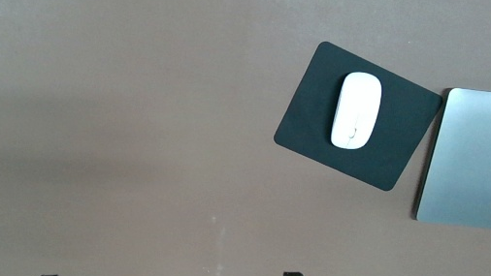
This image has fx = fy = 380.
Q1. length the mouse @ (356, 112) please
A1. approx. 11.1 cm

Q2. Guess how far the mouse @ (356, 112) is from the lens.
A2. approx. 53.8 cm

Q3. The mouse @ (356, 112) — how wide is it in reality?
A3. approx. 6.1 cm

